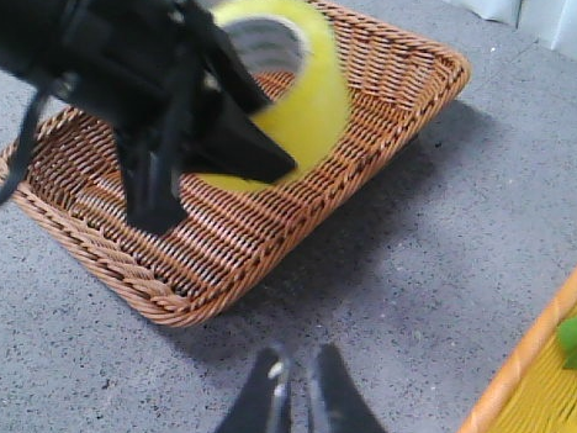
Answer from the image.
How far is the spot at pixel (465,225) from where the picture was taken? Answer in mm. Number only.
479
Locate a brown wicker basket and estimate the distance from the camera (mm).
(236,228), 474mm
